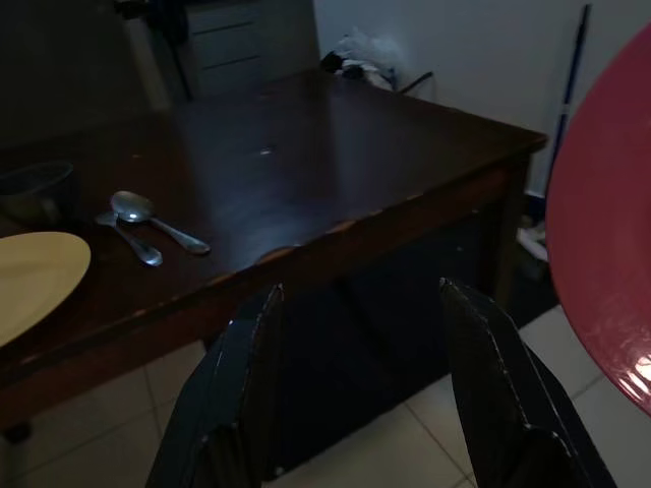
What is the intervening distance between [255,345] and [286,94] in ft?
2.91

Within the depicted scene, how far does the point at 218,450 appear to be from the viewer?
0.211 feet

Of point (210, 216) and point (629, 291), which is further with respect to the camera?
point (210, 216)

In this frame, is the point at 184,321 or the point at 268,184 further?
the point at 268,184

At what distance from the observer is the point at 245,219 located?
0.45m

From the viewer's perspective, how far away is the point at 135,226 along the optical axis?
0.46 metres

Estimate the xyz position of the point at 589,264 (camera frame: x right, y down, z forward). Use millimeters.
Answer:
(119, 10, 189)

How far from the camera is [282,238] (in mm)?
407

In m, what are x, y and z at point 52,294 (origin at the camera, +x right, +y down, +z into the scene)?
(-0.247, 0.047, 0.368)

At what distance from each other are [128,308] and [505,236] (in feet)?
1.59

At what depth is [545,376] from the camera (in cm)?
7.3

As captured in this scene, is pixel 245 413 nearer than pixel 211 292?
Yes

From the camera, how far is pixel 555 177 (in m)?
0.21

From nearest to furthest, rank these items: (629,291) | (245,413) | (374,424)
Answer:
(245,413), (629,291), (374,424)

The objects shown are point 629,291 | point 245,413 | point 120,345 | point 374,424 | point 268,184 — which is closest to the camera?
point 245,413

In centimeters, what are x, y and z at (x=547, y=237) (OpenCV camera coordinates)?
(10.7, -0.2, 20.3)

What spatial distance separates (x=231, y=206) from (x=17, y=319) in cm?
22.5

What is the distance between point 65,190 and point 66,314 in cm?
19.2

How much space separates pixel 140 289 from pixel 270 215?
14.9 centimetres

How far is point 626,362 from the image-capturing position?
16.0 centimetres

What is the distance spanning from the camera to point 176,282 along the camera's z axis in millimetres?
371

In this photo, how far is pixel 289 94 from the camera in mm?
892

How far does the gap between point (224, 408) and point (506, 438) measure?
4.8 centimetres
